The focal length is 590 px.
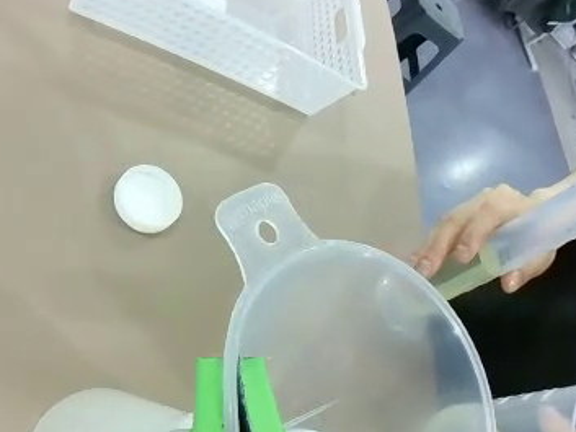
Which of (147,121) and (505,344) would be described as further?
(505,344)

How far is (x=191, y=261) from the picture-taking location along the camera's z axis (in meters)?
0.451

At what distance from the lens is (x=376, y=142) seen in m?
0.667

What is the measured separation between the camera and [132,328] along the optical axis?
0.397m

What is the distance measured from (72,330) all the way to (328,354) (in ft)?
0.794

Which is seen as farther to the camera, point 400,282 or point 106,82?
point 106,82

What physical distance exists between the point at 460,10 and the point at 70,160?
138.71 inches

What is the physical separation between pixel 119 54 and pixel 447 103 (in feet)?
8.265

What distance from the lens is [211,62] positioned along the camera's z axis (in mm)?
540

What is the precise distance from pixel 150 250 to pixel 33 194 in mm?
97

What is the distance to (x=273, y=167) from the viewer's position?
21.52 inches

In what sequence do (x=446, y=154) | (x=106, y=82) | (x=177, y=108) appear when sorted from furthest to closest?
(x=446, y=154), (x=177, y=108), (x=106, y=82)

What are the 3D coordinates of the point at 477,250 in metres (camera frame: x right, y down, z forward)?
(0.142, 0.024, 0.429)

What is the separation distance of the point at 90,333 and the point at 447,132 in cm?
249.6

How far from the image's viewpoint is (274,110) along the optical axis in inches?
22.92

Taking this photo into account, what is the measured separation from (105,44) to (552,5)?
398.9 centimetres

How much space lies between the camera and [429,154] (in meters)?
2.481

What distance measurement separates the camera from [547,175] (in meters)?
3.246

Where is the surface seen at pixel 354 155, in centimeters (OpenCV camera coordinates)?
(7.3, -6.5, 63.3)

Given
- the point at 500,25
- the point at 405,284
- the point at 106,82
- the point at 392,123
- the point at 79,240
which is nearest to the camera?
the point at 405,284

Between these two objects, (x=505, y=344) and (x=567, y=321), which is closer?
(x=567, y=321)

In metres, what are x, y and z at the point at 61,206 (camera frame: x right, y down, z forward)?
(-0.161, -0.008, 0.400)

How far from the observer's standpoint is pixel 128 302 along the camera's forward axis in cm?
40.2
